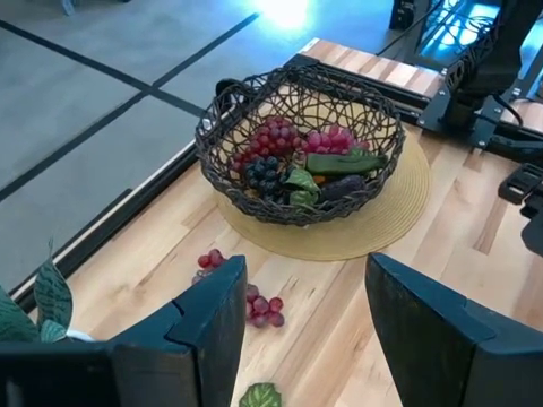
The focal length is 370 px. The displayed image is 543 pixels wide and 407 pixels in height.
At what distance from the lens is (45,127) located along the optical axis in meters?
2.079

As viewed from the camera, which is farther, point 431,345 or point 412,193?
point 412,193

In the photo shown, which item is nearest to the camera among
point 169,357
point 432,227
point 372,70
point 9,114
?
point 169,357

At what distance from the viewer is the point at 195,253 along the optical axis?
54.7 centimetres

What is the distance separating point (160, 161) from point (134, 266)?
1411 millimetres

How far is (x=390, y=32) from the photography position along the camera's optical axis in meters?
2.583

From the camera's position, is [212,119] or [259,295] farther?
[212,119]

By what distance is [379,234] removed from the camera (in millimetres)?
551

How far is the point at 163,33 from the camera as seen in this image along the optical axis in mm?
2699

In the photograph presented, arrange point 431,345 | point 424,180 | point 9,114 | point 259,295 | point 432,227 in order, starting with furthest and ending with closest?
1. point 9,114
2. point 424,180
3. point 432,227
4. point 259,295
5. point 431,345

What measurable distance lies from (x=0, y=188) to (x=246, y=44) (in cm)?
172.9

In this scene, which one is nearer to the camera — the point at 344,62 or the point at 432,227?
the point at 432,227

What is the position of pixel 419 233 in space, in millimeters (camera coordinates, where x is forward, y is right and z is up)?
(550, 222, -45)

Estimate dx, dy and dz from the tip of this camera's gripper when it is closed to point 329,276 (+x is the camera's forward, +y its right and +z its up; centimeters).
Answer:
(40.5, 7.2, -8.2)

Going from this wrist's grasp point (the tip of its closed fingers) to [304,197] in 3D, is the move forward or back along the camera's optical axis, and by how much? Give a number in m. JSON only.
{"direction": "forward", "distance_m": 0.393}

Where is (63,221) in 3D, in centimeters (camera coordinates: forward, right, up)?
(165.5, -94.4, -8.0)

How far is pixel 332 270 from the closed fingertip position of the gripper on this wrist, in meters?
0.423

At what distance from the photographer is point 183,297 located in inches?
2.99

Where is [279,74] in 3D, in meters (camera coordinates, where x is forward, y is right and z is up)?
(0.760, 0.017, 0.268)

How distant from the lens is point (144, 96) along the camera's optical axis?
2.222 metres

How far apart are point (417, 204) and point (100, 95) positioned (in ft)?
7.242

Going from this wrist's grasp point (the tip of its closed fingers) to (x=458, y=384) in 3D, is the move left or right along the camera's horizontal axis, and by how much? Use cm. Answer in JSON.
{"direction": "right", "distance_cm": 2.2}

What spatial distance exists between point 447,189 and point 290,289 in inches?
12.35

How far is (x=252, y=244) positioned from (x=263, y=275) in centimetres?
5.4

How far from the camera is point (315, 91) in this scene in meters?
0.738

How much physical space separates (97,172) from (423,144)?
64.68 inches

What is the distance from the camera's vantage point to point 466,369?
0.196 feet
